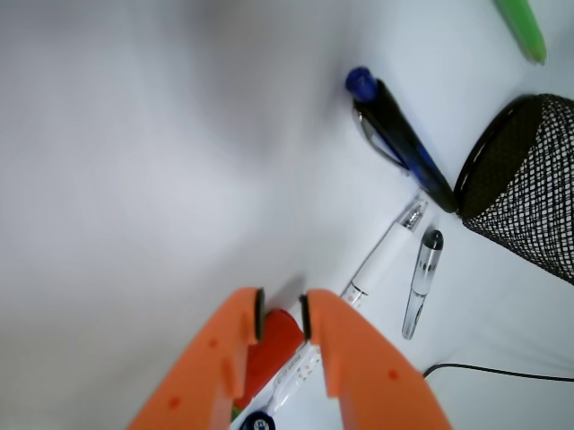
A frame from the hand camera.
Locate a silver-white pen and estimate the distance from the camera (cm).
(421, 282), 20.4 centimetres
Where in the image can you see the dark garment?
I can't find the dark garment in this picture.
please estimate depth for the dark blue pen
Answer in a sentence.
The distance between the lens and the dark blue pen is 10.5 centimetres.
Locate the lime green pen with one point.
(525, 27)
I need to know: is the surface at (288, 354) over 7 centimetres from the camera?
Yep.
